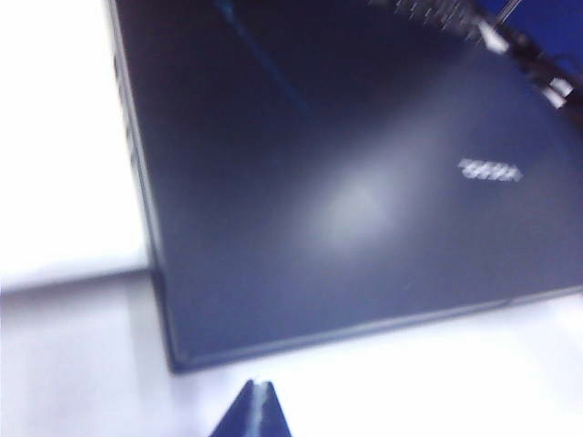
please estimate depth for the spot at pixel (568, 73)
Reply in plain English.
Its depth is about 49.3 cm.
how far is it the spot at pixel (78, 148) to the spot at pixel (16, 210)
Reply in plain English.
The distance is about 3.1 cm.
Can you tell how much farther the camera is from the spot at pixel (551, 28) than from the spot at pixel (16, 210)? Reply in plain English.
About 58.7 cm further away.
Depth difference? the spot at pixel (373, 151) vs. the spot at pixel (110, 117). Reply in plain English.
That's about 4.4 cm.
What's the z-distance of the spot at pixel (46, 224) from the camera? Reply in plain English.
That's 12.0 cm.
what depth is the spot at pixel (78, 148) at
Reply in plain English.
The depth is 14.0 cm.
